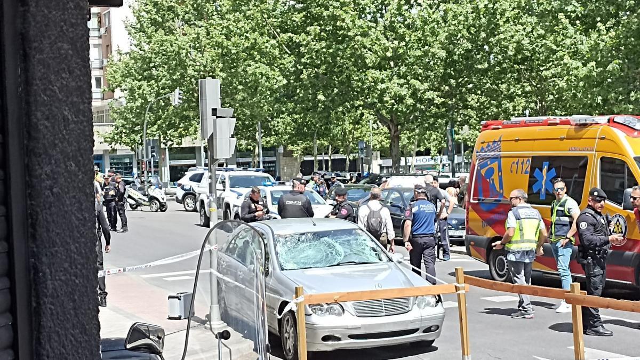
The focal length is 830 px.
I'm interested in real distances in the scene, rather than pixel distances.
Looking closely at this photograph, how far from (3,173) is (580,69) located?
984 inches

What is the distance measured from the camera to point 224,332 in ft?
12.0

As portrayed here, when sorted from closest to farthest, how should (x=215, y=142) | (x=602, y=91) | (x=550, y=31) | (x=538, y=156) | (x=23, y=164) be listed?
(x=23, y=164), (x=215, y=142), (x=538, y=156), (x=602, y=91), (x=550, y=31)

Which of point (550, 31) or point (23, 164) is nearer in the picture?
point (23, 164)

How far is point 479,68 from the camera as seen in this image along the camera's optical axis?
34.6 metres

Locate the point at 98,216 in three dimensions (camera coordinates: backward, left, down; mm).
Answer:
(-12500, 3349, 549)

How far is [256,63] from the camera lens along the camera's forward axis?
45.2m

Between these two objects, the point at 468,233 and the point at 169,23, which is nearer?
the point at 468,233

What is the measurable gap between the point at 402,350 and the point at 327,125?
2829 centimetres

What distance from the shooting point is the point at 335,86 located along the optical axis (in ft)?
117

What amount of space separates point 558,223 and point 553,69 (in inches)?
943

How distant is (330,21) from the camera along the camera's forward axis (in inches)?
1389

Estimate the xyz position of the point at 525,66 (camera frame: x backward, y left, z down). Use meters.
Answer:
(-35.31, -8.78, -4.84)

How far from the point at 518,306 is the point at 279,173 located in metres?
68.9

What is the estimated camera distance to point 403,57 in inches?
1368

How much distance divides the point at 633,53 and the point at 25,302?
22.8 meters

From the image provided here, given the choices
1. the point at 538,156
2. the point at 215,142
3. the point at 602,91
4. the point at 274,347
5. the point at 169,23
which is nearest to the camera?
the point at 274,347

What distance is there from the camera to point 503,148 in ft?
46.7

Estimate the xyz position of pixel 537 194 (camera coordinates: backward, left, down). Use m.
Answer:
(-13.45, -3.55, 0.23)

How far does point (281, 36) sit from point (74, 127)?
36043 millimetres

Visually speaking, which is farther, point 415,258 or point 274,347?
point 415,258

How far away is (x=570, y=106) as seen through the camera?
32062 mm

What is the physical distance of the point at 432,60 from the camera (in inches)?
1367
